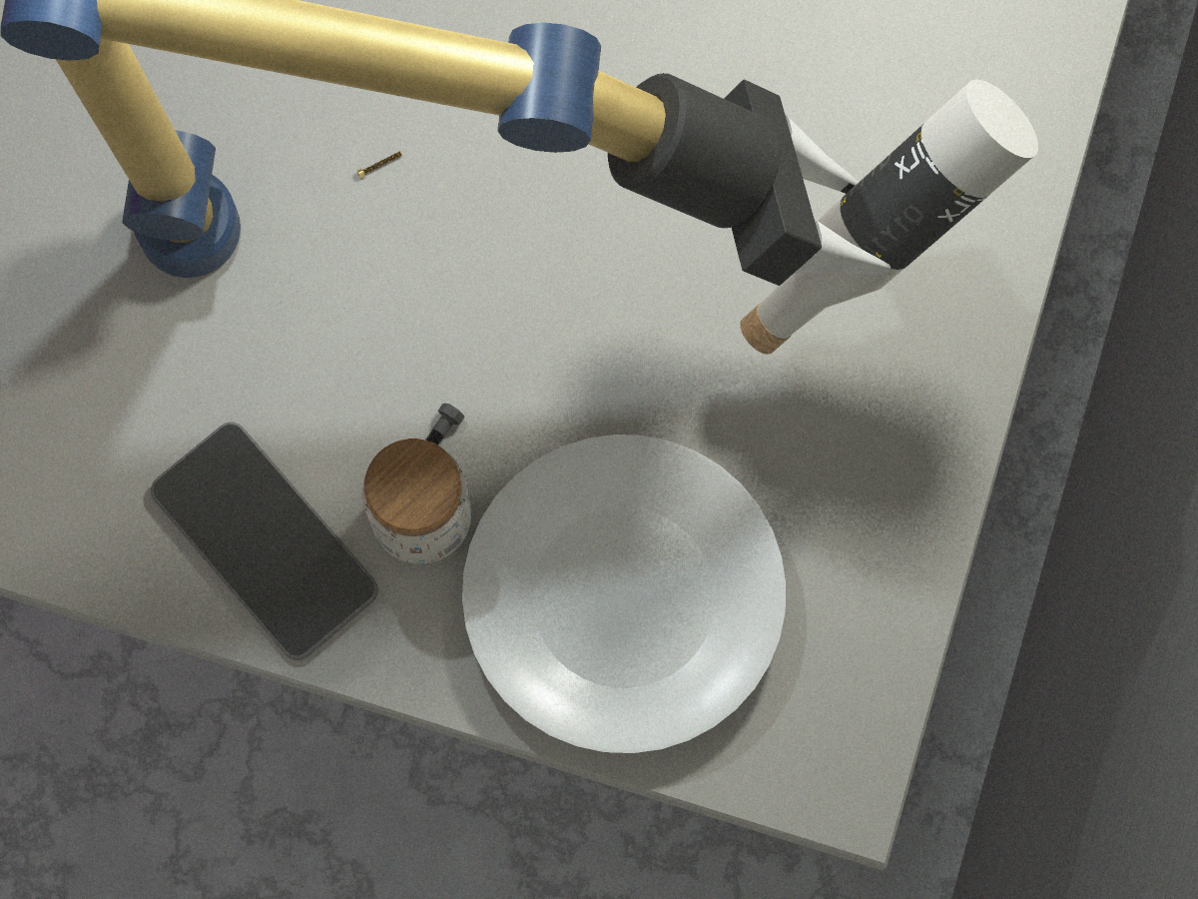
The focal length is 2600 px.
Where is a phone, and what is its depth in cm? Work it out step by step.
Pixel: (265, 540)
Edges: (189, 451), (340, 629)
Span in pixels = √((340 - 189)² + (629 - 451)²) = 233 px
True span ≈ 15.9 cm
Distance = focal length × true span / span in pixels = 2600 × 15.9 / 233 = 177.4 cm
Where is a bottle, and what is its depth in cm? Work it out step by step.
Pixel: (906, 204)
Edges: (746, 340), (1016, 106)
Span in pixels = √((1016 - 746)² + (340 - 106)²) = 357 px
True span ≈ 23.6 cm
Distance = focal length × true span / span in pixels = 2600 × 23.6 / 357 = 171.9 cm
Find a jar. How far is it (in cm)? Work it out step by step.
Pixel: (416, 500)
Edges: (369, 517), (465, 485)
Span in pixels = √((465 - 369)² + (517 - 485)²) = 101 px
True span ≈ 6.5 cm
Distance = focal length × true span / span in pixels = 2600 × 6.5 / 101 = 167.3 cm
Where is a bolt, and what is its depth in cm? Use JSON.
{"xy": [444, 423], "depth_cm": 174.9}
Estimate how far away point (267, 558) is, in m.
1.731
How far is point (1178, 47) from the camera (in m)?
2.737
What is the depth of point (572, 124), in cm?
146.8
